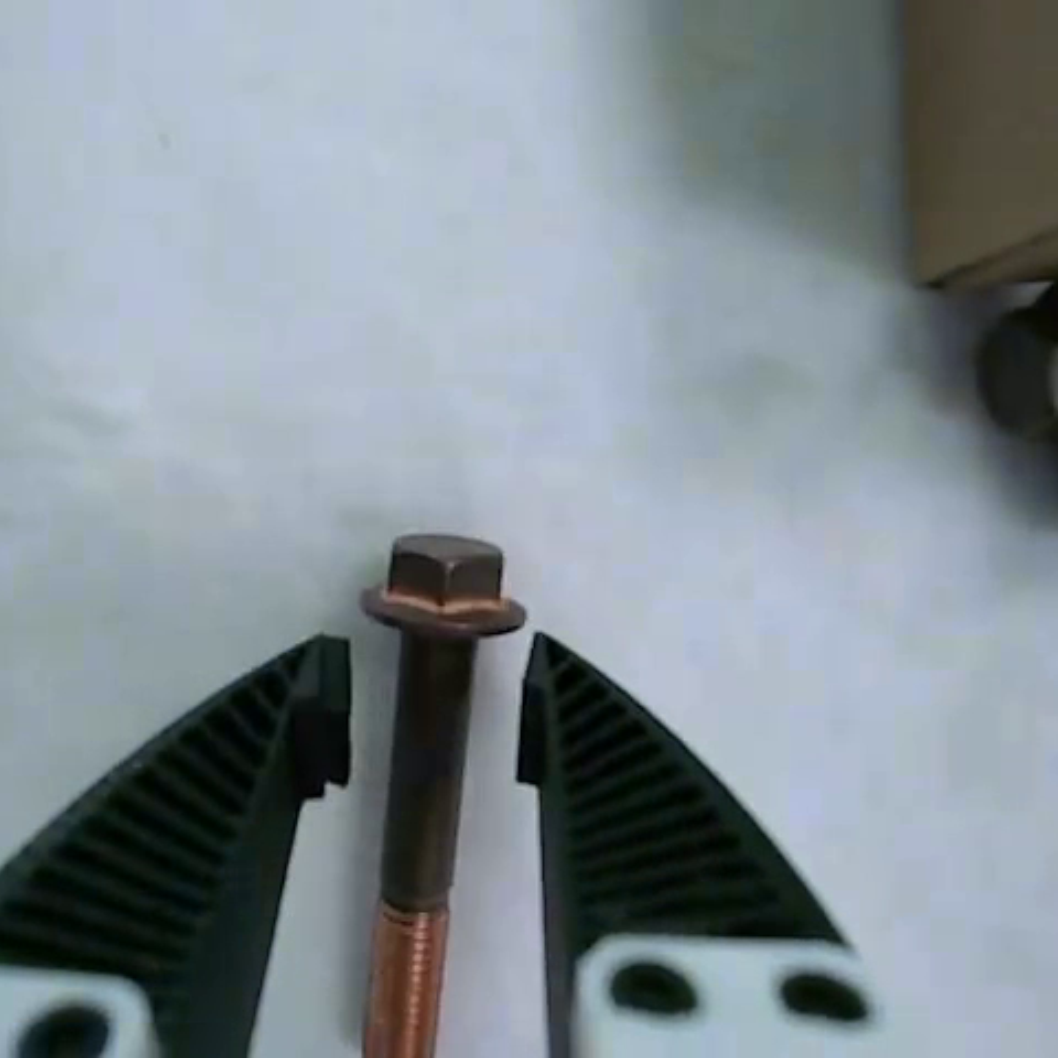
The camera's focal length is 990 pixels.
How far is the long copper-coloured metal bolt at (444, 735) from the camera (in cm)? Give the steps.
Physical size ≈ 6.2 cm
Opposite edges: (444, 536), (444, 973)
Size in pixels = 973 - 536 = 437 px
Depth = focal length · physical size / size in pixels = 990 · 6.2 / 437 = 14.0 cm
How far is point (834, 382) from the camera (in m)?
0.137
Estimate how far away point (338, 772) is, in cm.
12.4
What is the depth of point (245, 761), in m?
0.110
